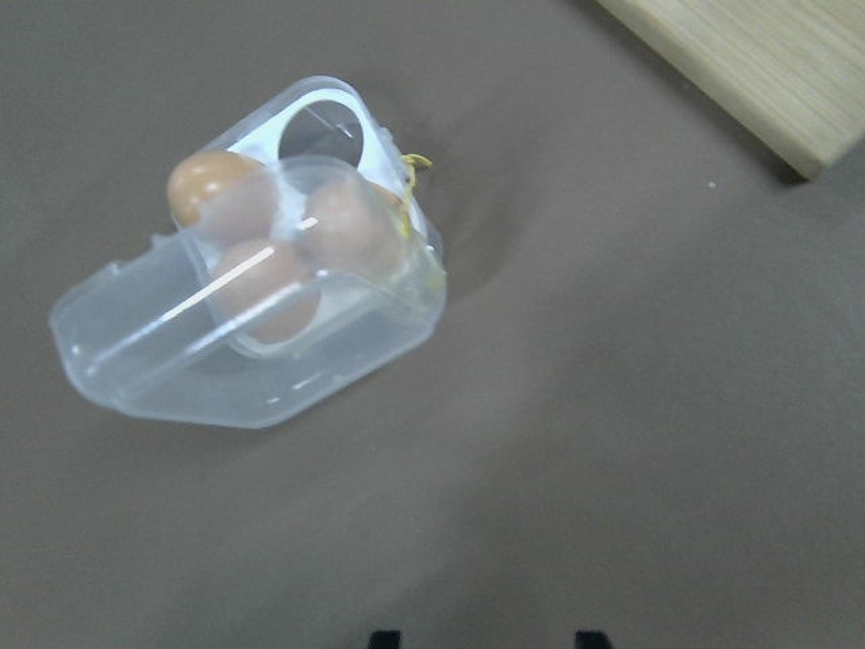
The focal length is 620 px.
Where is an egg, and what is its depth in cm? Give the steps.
Pixel: (260, 269)
Opposite edges: (221, 311), (306, 270)
Span in pixels = √((306 - 221)² + (311 - 270)²) = 94 px
Actual span ≈ 3.3 cm
Distance = focal length · actual span / span in pixels = 620 · 3.3 / 94 = 21.8 cm
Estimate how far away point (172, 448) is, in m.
0.313
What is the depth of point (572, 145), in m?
0.273
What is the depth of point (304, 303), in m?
0.233
